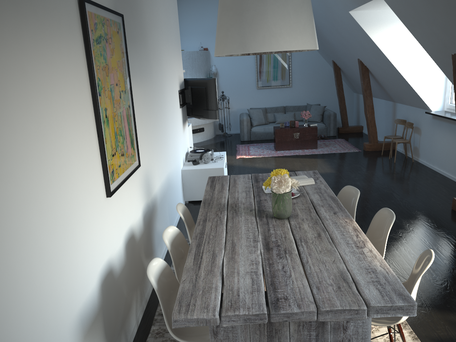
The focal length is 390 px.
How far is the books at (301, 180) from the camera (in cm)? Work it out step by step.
Edge pixels: (291, 177), (314, 183)
True span ≈ 23.3 cm
Span in pixels = sqrt((314 - 291)^2 + (183 - 177)^2) = 24 px
Distance = focal length * true span / span in pixels = 390 * 23.3 / 24 = 378.6 cm
